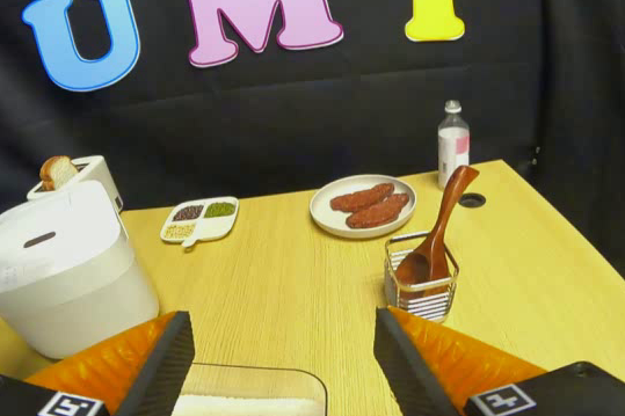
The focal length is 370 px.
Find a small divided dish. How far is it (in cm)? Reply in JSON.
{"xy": [201, 218], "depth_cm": 75.4}
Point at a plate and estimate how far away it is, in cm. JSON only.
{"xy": [363, 206], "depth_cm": 68.4}
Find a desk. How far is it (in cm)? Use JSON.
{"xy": [289, 285], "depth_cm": 52.5}
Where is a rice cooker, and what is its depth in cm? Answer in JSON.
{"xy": [63, 279], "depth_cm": 35.0}
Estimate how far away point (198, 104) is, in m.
0.842
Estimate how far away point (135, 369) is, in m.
0.092
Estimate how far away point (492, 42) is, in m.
0.808
